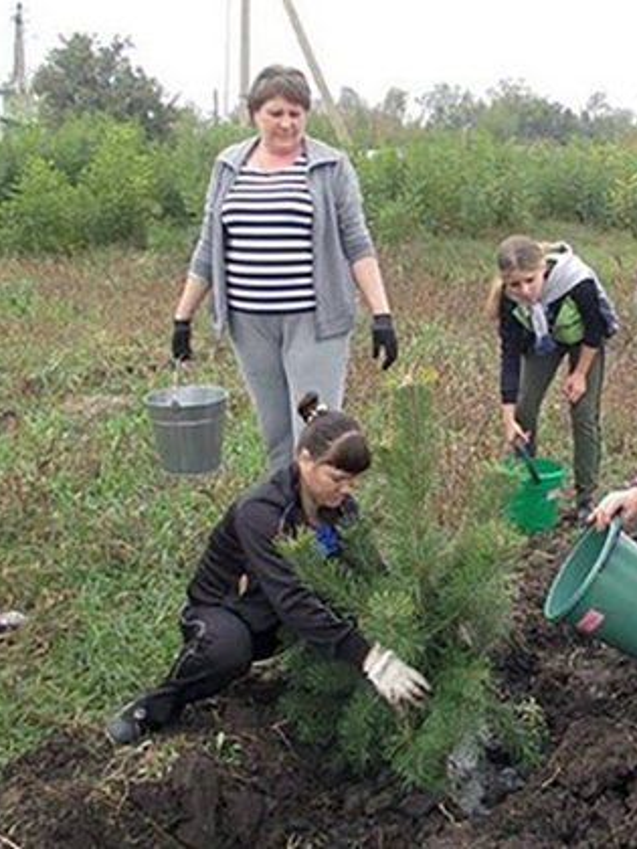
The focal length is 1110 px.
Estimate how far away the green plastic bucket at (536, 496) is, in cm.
440.6
